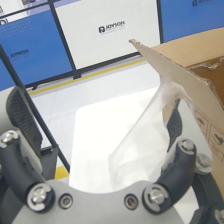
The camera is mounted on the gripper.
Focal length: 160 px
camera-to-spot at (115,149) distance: 0.44 meters.
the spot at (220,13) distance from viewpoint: 2.39 meters.
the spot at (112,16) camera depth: 2.10 meters.
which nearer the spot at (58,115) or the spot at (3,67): The spot at (58,115).
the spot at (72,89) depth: 2.20 meters.
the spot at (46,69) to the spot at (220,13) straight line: 2.94 meters.
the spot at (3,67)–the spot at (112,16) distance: 1.78 meters.
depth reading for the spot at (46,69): 2.32 meters.
